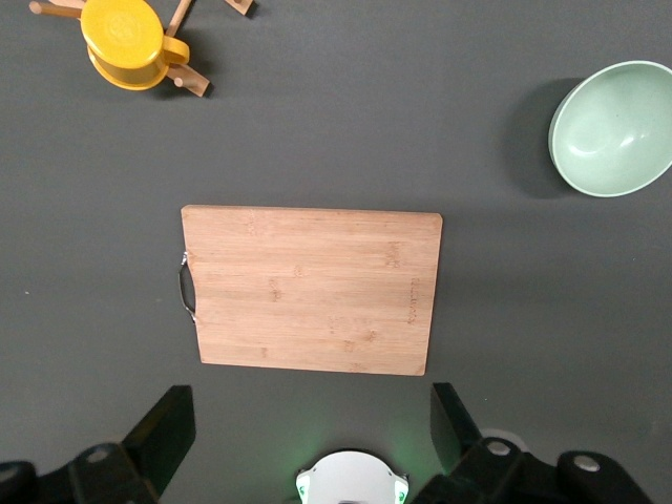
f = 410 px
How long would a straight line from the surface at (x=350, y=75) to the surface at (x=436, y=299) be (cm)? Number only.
30.5
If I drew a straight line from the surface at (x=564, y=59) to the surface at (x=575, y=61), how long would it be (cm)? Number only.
1.3
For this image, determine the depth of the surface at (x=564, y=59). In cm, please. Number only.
44.2
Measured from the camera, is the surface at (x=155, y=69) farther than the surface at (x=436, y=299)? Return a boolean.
False
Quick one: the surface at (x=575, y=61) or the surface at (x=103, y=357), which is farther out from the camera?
surface at (x=103, y=357)
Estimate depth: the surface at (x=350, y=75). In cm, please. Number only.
46.2
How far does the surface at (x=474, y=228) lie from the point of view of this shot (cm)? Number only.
51.5
